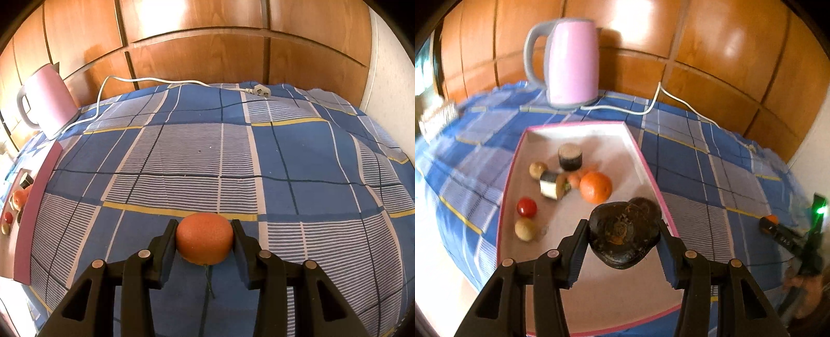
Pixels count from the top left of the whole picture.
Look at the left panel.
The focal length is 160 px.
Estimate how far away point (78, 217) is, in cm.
14.3
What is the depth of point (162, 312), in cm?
8.4
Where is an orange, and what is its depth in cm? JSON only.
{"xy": [205, 237], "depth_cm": 9.3}
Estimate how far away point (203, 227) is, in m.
0.097
